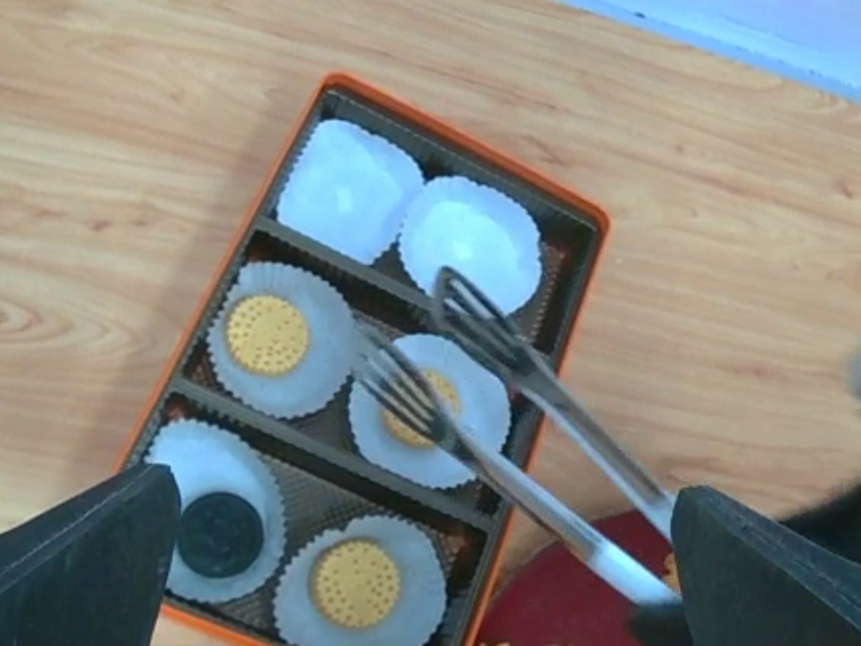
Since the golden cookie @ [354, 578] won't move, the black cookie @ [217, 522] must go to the right in the image to meet it.
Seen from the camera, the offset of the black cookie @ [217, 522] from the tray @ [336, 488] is 6.0 cm left, 1.5 cm down and 2.8 cm back.
